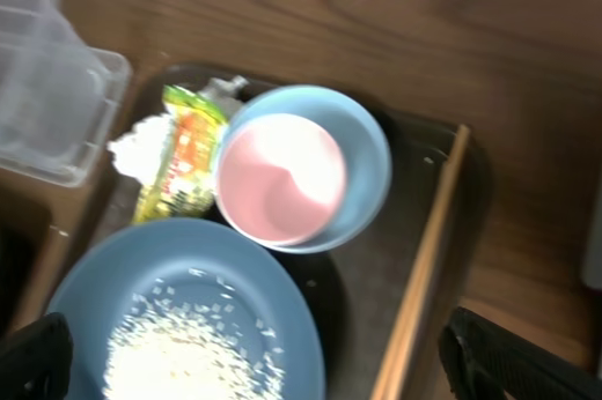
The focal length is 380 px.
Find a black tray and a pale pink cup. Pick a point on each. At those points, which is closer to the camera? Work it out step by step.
Black tray: at (352, 278), depth ≈ 27.8 cm
Pale pink cup: at (280, 167), depth ≈ 22.8 cm
Depths: 22.8 < 27.8
Answer: pale pink cup
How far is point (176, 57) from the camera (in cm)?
36.5
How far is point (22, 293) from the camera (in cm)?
33.9
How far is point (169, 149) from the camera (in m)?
0.296
